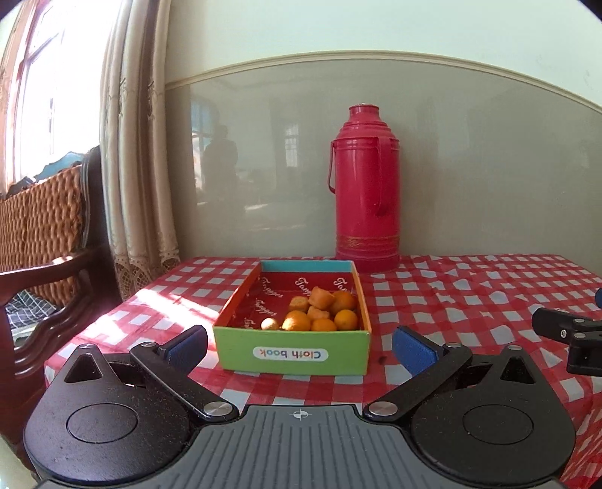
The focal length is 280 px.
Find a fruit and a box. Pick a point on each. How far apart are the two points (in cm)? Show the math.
Fruit: at (295, 321), depth: about 33.3 cm
Box: at (247, 348), depth: about 27.8 cm
Difference in the image plane: about 5.2 cm
Depth difference = 33.3 - 27.8 = 5.5 cm
Total distance = sqrt(difference in the image plane^2 + depth difference^2) = sqrt(5.2^2 + 5.5^2) = 7.6 cm
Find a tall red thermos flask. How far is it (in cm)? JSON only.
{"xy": [364, 151], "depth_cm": 50.9}
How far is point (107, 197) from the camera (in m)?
0.632
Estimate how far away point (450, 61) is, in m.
0.536
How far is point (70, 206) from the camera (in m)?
0.663
